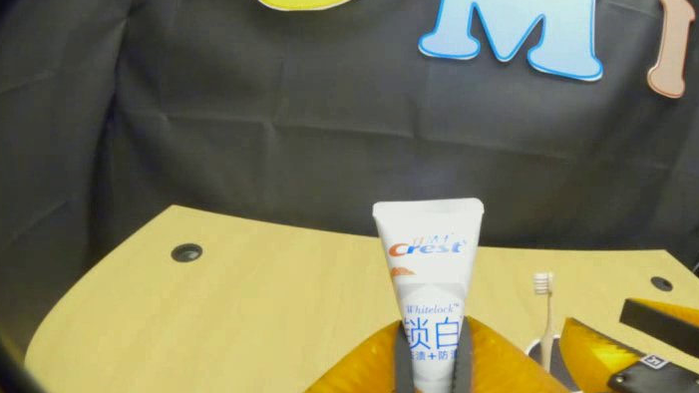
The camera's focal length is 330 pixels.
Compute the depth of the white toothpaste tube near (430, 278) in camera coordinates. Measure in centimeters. Around 10.7cm
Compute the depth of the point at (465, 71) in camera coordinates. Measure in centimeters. Around 59.7cm
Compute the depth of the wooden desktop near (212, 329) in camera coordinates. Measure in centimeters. Around 36.9cm
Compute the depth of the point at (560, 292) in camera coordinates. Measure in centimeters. Around 45.8cm
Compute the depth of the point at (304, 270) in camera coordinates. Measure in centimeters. Around 53.7cm
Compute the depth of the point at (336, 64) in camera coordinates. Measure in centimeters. Around 65.6cm
